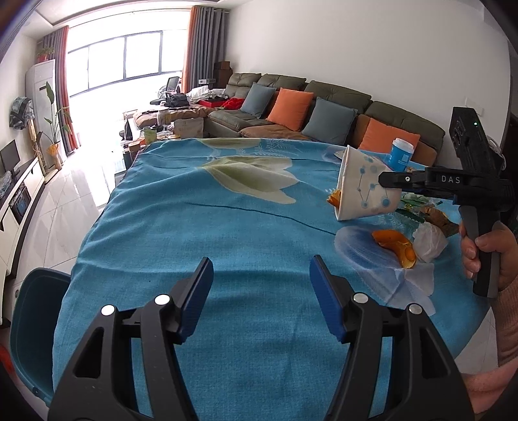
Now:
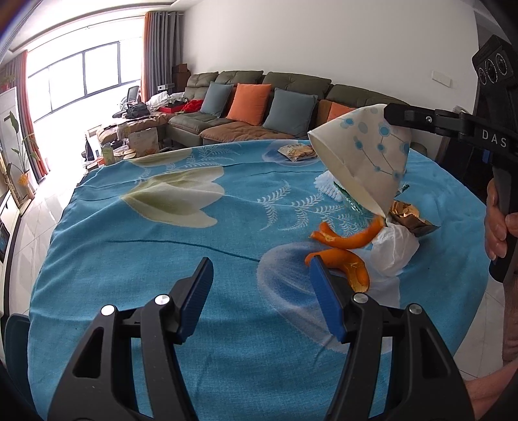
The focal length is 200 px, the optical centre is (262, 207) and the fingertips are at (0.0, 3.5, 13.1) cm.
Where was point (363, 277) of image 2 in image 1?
[411, 255]
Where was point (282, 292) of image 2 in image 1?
[355, 259]
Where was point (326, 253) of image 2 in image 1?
[384, 233]
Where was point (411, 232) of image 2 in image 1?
[442, 231]
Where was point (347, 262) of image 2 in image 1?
[400, 241]
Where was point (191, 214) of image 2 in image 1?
[271, 192]
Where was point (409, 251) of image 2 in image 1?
[441, 245]
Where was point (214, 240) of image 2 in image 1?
[297, 215]
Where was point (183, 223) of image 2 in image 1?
[266, 198]
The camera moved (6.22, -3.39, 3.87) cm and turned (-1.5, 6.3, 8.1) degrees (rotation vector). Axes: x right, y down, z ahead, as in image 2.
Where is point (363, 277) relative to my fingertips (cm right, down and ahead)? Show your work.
Match in image 1: (411, 255)
Lens distortion: large, but it mostly cancels out here
Without the rotation = (411, 255) rotated by (1.5, -6.3, -8.1) degrees = (383, 228)
Shift in y = 228 − 277 = -49 px
Pixels from centre = 228 − 207 = 21 px
Depth = (focal length × move down − pixels from centre × move ahead) ÷ shift = (200 × (-3.39) − 21 × 3.87) ÷ (-49) = (-678 − 81.27) ÷ (-49) = -759.27 ÷ (-49) = 15.5 cm
Right of the camera ≈ 9.1 cm
Down from the camera ≈ 6.3 cm
Offset = (right, down, depth) − fingertips = (9.1, 6.3, 15.5) − (0.0, 3.5, 13.1) = (9.1, 2.8, 2.4) cm
Between the fingers? no
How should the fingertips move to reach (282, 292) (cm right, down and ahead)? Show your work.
Match in image 1: (355, 259)
Lens distortion: too large to triangulate
Depth by eye ≈ 15.2 cm
Right of the camera ≈ 1.6 cm
Down from the camera ≈ 6.9 cm
Offset = (right, down, depth) − fingertips = (1.6, 6.9, 15.2) − (0.0, 3.5, 13.1) = (1.6, 3.4, 2.1) cm
Between the fingers? no
